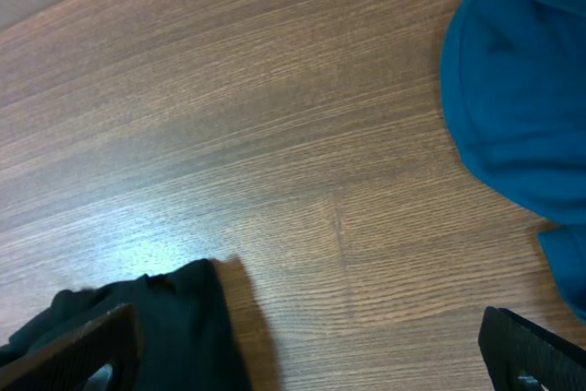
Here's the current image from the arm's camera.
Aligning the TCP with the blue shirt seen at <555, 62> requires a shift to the right.
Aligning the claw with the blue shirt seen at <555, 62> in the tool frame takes 6 inches right and 2 inches up.
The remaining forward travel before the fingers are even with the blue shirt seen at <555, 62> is 7 inches.
